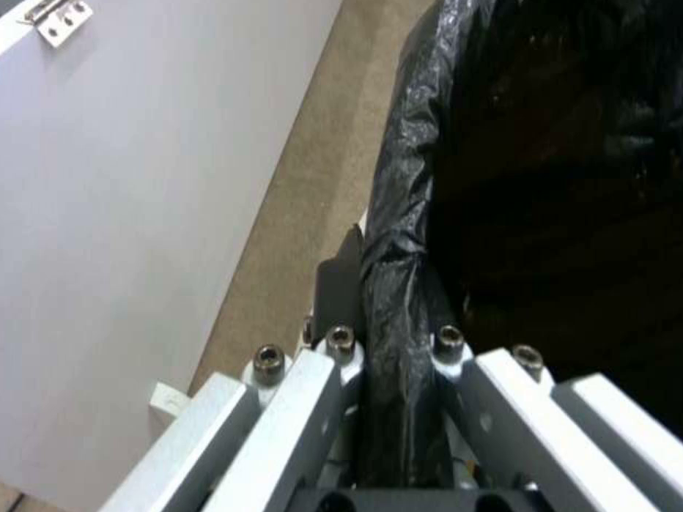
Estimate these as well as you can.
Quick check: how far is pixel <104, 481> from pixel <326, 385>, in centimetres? 42.6 cm.
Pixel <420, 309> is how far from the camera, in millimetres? 98 mm.
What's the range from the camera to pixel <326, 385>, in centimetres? 8.0 cm.
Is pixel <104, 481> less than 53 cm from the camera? Yes.
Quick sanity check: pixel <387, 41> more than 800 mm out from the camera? Yes.
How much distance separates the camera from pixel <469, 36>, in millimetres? 141 mm.
